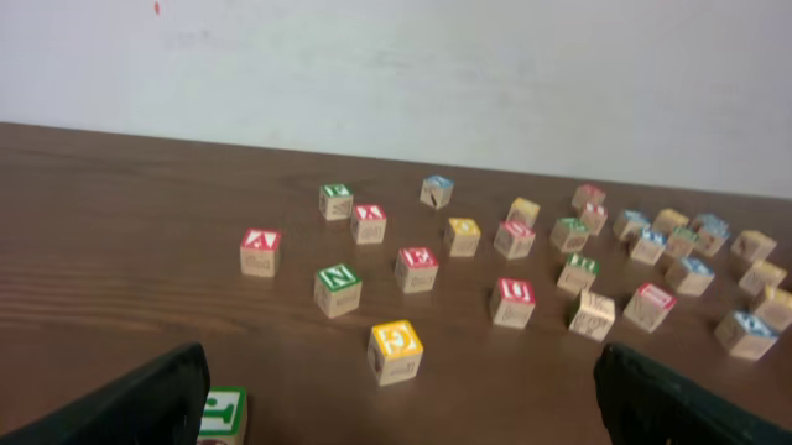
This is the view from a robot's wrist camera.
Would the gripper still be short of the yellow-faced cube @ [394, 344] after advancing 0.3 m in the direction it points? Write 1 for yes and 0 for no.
0
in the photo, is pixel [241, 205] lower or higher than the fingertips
Higher
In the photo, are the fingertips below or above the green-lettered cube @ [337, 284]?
Below
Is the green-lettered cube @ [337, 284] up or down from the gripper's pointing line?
Down
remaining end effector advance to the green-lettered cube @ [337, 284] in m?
About 0.200 m
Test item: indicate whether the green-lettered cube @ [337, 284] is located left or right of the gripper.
Left
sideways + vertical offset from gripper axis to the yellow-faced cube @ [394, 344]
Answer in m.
0.003 m left and 0.131 m down
